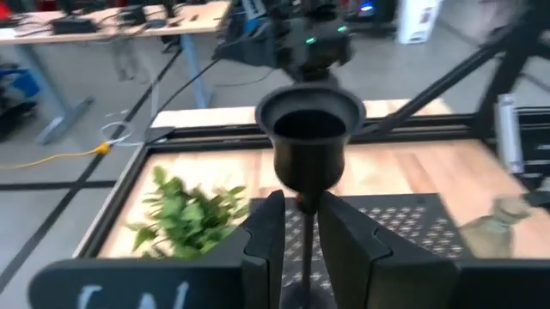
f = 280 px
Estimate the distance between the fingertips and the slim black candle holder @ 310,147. 1.2 inches.
